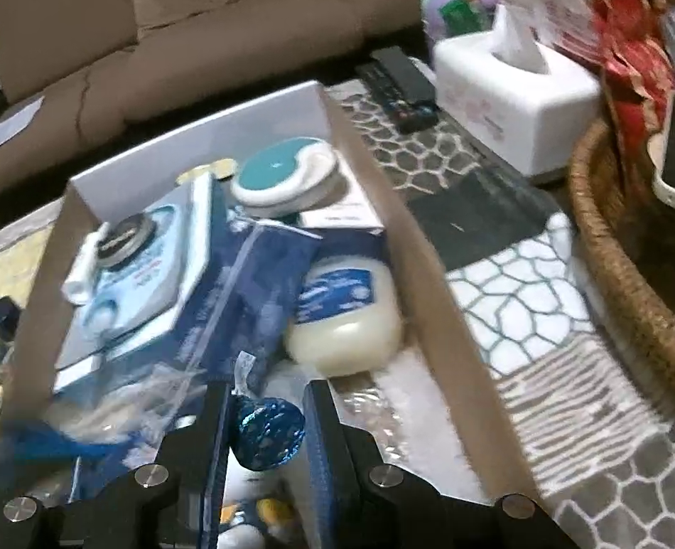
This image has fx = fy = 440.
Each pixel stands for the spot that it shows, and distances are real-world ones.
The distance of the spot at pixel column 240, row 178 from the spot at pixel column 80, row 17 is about 1410 mm.
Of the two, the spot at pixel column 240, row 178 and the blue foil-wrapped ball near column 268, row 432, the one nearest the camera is the blue foil-wrapped ball near column 268, row 432.
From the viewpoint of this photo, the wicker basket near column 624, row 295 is 209 mm away.
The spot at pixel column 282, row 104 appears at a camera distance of 364 mm.
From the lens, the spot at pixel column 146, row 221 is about 319 mm away.
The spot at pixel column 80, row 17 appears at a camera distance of 1129 mm.
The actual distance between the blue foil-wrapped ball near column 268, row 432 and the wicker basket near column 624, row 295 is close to 208 mm.
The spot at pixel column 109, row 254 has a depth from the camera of 307 mm.
